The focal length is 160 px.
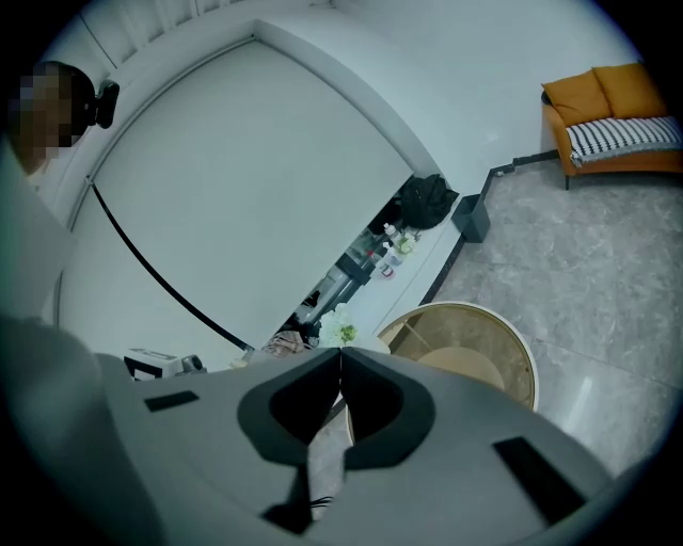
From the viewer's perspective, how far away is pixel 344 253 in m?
1.059

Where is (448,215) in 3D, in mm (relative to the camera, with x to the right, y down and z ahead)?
(807, -399, 1035)

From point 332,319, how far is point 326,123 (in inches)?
47.07

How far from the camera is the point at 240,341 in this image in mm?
888

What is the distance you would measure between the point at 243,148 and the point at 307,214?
56.9 cm

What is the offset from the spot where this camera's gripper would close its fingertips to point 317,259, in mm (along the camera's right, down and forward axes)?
(-133, -112, 862)

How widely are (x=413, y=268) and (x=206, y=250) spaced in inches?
49.05

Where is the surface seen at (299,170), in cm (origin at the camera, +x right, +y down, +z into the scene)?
(-24.6, -59.3, 85.6)

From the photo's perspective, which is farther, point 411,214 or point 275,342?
point 411,214

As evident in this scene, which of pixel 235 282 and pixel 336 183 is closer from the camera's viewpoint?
pixel 235 282

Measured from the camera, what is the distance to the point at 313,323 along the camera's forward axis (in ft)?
4.085

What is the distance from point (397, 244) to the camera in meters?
1.073

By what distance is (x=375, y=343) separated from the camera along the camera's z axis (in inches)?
20.60

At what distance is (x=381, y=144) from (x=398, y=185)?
1.099 feet

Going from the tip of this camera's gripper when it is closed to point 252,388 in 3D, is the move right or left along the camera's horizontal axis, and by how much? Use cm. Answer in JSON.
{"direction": "left", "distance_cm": 3.1}

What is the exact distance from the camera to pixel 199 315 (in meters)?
0.785

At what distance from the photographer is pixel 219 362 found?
2.686ft

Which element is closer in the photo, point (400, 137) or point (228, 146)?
point (228, 146)

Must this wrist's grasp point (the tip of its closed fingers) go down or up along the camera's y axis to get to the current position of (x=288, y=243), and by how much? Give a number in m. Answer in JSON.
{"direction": "up", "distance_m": 0.202}

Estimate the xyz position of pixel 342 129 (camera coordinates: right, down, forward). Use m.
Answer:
(0.010, -0.956, 0.894)

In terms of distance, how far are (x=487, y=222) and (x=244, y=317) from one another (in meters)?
1.869

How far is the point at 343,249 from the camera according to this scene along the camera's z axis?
101.2 cm

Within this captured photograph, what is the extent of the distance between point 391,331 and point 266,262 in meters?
0.748

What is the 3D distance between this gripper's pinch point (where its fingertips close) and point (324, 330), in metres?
0.374

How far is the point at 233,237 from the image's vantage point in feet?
2.600
